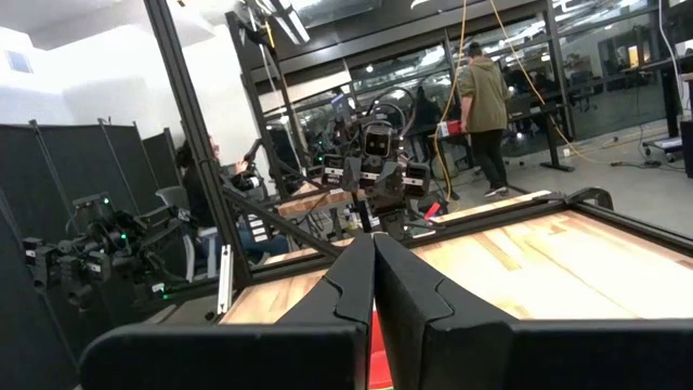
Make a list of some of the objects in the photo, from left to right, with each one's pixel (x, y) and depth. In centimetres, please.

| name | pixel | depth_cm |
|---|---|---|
| black partition screen | [38, 208] | 219.2 |
| black partition screen | [85, 163] | 258.0 |
| black partition screen | [129, 151] | 305.5 |
| black partition screen | [159, 148] | 343.3 |
| red plastic object | [454, 127] | 356.7 |
| black desk | [549, 108] | 361.0 |
| gray office chair | [580, 77] | 358.0 |
| black desk | [671, 102] | 318.0 |

